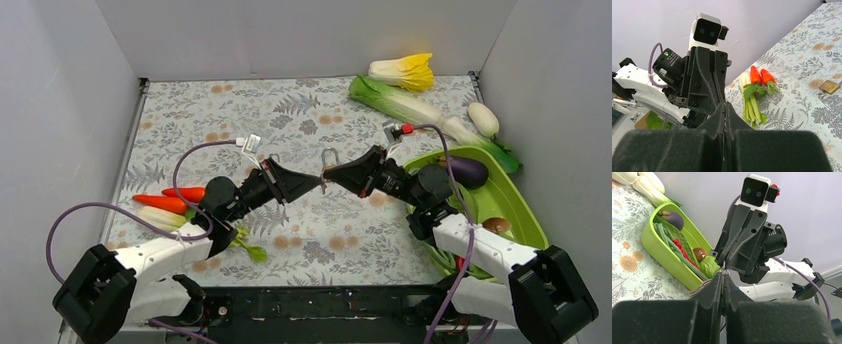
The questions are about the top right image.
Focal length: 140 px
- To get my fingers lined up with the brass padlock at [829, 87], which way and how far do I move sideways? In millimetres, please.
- 265 mm right, approximately.
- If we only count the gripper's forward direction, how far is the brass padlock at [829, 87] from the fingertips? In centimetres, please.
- Approximately 15.3 cm.
